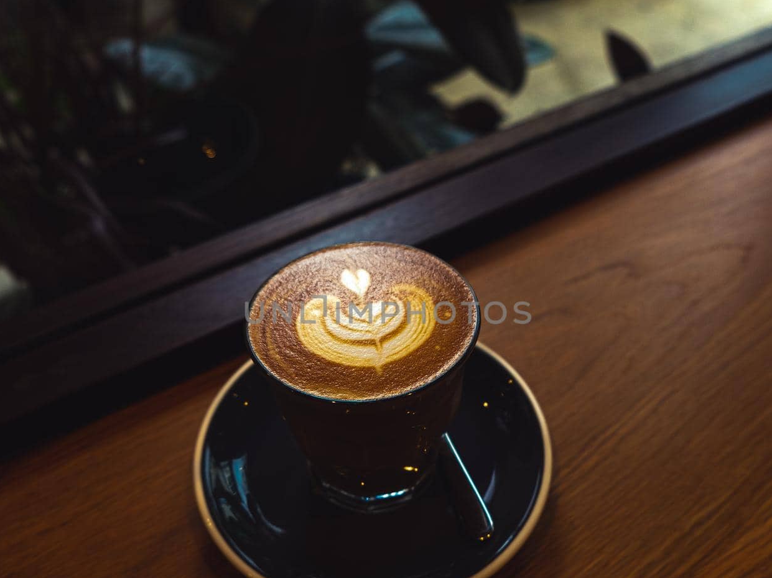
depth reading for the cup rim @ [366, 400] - 28 cm
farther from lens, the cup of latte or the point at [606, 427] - The point at [606, 427]
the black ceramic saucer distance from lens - 31 cm
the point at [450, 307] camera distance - 31 cm
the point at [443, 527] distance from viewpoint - 31 cm
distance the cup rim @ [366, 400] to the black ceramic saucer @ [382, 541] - 6 cm
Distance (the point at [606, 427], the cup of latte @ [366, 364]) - 12 cm
